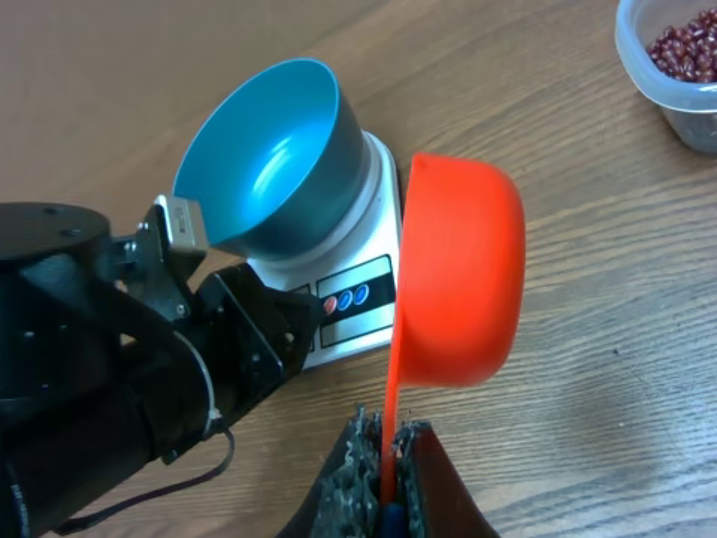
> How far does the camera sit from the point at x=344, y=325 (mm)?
Approximately 360 millimeters
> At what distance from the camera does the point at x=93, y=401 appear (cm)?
Approximately 20.3 centimeters
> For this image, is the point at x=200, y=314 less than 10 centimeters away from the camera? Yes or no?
No
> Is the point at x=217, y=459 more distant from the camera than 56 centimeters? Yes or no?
No
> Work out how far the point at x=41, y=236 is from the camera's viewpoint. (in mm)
Approximately 173 millimeters
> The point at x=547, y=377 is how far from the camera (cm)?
Approximately 27.6 centimeters
